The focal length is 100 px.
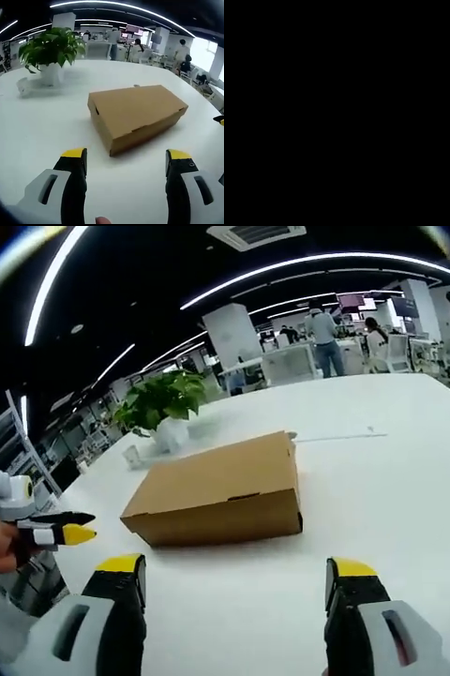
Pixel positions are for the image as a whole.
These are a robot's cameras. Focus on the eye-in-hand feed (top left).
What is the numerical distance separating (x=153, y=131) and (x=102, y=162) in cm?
15.2

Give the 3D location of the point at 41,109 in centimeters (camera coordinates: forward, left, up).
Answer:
(32.4, 27.8, 0.7)

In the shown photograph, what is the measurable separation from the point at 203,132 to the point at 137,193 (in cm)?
39.6

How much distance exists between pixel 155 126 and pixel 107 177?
16.8 cm

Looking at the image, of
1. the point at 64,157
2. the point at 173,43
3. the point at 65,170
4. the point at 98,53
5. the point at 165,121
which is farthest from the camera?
the point at 173,43

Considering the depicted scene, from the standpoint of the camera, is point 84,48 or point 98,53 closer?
point 84,48

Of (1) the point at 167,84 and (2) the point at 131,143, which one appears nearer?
(2) the point at 131,143

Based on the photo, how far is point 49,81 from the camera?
1.449 feet

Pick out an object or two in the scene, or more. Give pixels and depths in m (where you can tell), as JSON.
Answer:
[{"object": "white table", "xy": [25, 136]}, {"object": "shoe box", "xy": [137, 116], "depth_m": 0.219}]

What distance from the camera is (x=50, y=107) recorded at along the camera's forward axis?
339mm

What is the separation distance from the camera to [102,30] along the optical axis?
15.255 feet

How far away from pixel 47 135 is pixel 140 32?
12.405 feet

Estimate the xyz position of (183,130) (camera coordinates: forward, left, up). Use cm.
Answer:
(31.6, -27.7, -7.5)

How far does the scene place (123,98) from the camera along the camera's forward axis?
0.266m

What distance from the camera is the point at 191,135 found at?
0.294m

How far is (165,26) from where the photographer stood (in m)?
3.739

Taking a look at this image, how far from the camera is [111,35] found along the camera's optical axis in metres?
2.101

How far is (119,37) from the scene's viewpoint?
88.12 inches
